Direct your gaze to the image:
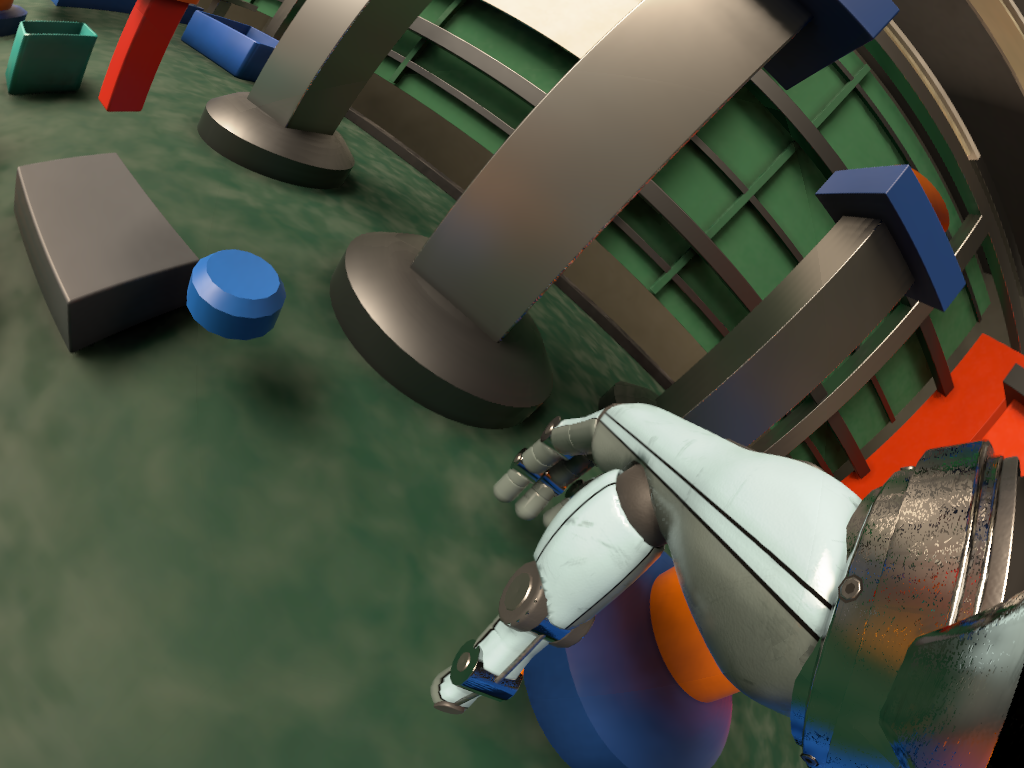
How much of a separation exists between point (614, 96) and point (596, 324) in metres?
0.659

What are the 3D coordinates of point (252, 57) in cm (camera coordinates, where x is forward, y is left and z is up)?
(50.8, 53.5, 67.3)

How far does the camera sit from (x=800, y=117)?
960 millimetres

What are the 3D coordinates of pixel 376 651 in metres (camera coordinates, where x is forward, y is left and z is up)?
(0.147, 0.061, -0.121)

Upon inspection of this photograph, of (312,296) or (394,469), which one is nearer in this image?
(394,469)

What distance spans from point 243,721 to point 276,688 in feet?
0.070

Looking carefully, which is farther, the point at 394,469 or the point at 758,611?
the point at 394,469

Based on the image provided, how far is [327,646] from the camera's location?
0.439 ft

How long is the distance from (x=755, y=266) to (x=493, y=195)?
148.4cm

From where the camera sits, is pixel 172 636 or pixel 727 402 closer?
pixel 172 636

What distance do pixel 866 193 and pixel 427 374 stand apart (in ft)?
1.703

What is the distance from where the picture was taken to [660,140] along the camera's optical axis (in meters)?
0.238

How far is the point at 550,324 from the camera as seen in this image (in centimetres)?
64.1

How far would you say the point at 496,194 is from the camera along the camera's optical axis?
0.280 metres

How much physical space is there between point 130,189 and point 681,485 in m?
0.338

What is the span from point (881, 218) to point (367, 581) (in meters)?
0.604

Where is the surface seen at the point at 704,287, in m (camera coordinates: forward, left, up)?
(1.434, -0.761, 0.382)

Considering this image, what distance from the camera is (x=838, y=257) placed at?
1.176 feet

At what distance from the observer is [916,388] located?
130.3cm

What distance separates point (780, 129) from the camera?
1.095 metres

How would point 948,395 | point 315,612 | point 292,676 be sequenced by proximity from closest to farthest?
point 292,676 < point 315,612 < point 948,395

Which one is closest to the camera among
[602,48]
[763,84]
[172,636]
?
[172,636]

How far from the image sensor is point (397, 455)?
243 mm
